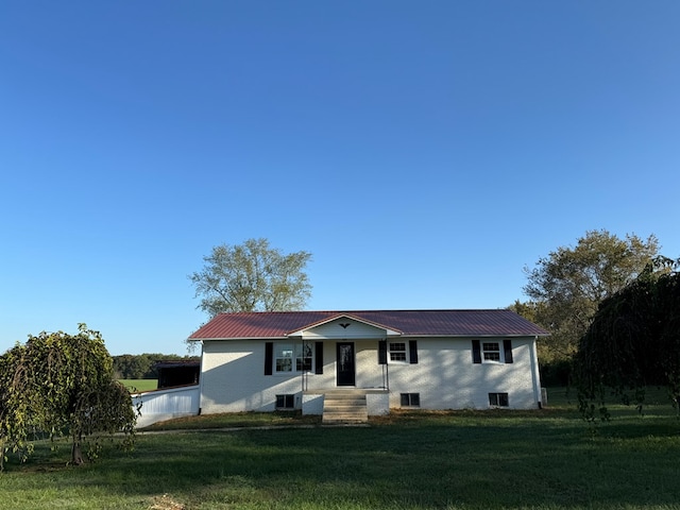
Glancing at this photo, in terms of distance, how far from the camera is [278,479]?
7.89m

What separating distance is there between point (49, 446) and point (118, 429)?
4.75 metres

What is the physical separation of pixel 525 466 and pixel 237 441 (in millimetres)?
7237

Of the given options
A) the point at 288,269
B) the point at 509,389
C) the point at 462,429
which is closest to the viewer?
the point at 462,429

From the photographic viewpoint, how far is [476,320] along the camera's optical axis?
21562 mm

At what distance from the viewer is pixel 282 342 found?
19734mm

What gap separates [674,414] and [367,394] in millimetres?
9860

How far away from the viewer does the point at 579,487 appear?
275 inches

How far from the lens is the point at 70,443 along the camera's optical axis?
13109mm

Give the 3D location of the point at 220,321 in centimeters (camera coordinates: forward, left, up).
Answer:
(2220, 578, -321)

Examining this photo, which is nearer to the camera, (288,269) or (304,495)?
(304,495)

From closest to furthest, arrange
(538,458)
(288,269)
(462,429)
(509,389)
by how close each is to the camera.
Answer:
(538,458) → (462,429) → (509,389) → (288,269)

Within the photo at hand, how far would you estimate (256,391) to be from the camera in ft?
63.2

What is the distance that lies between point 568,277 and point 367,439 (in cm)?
3050

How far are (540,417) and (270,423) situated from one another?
9366 millimetres

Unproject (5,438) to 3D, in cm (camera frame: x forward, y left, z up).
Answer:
(865, 629, -345)

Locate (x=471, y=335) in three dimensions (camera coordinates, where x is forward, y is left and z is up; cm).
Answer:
(1925, -550, -336)

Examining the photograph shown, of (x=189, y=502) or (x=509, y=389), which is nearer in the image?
(x=189, y=502)

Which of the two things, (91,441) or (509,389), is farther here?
(509,389)

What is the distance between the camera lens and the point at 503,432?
12484mm

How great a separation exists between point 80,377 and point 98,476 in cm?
203

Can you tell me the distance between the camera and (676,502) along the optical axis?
19.8 ft

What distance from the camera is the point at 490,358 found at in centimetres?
1952
